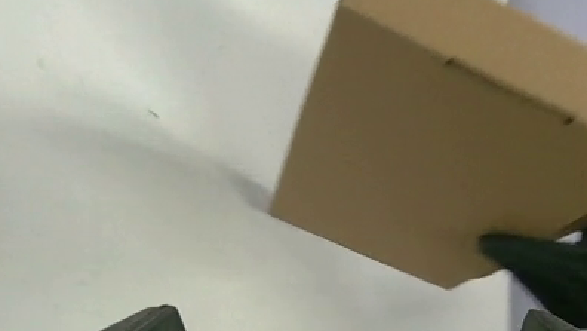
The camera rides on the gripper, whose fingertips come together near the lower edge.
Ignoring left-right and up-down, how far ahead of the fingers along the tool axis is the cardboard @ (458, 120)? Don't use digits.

Ten centimetres

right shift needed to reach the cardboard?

Yes

